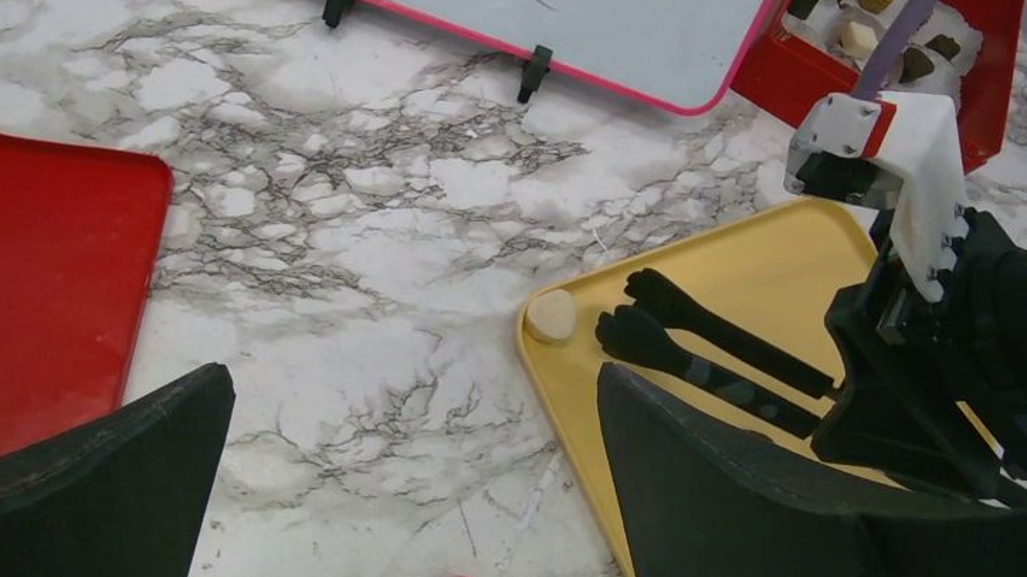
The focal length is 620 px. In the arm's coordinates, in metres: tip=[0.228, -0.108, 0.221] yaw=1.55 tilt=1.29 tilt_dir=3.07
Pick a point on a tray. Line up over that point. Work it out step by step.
Tray: at (765, 270)
Going straight down, the gripper lands at: (352, 486)
Offset right in the image ~ 0.293 m
Offset up in the image ~ 0.158 m
Image right, in the arm's axes = (cos(yaw), sin(yaw)) = (cos(1.55), sin(1.55)) = (0.021, 1.000)
Image up, in the arm's axes = (-sin(yaw), cos(yaw)) = (-1.000, 0.021)
Move = offset right * image right + offset up * image up = 0.293 * (0.021, 1.000) + 0.158 * (-1.000, 0.021) = (-0.152, 0.296) m
New position = tip + move = (0.228, -0.108) + (-0.152, 0.296) = (0.076, 0.188) m
Distance to move = sqrt((-0.152)**2 + 0.296**2) = 0.333 m
Lined up to begin with (within 0.02 m)? 0.333 >= 0.02, so no
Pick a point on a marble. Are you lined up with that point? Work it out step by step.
Marble: at (393, 199)
Going straight down, the gripper lands at: (352, 486)
Offset right in the image ~ 0.017 m
Offset up in the image ~ 0.185 m
Image right, in the arm's axes = (cos(yaw), sin(yaw)) = (cos(1.55), sin(1.55)) = (0.021, 1.000)
Image up, in the arm's axes = (-sin(yaw), cos(yaw)) = (-1.000, 0.021)
Move = offset right * image right + offset up * image up = 0.017 * (0.021, 1.000) + 0.185 * (-1.000, 0.021) = (-0.185, 0.021) m
New position = tip + move = (0.228, -0.108) + (-0.185, 0.021) = (0.043, -0.087) m
Distance to move = sqrt((-0.185)**2 + 0.021**2) = 0.186 m
Lined up (within 0.02 m)? 0.186 >= 0.02, so no
